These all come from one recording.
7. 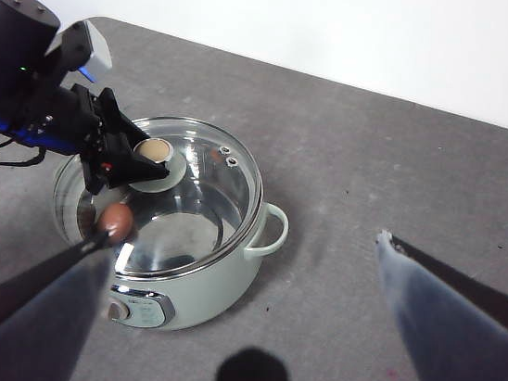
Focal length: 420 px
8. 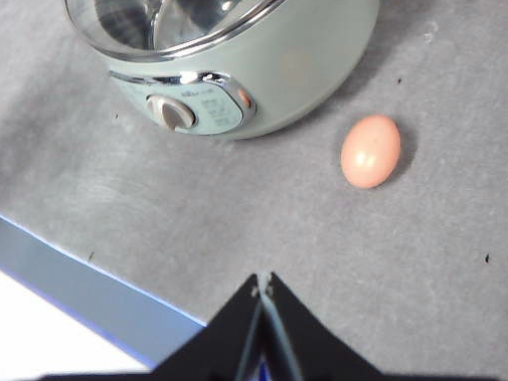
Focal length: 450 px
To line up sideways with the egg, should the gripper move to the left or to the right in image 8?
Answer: right
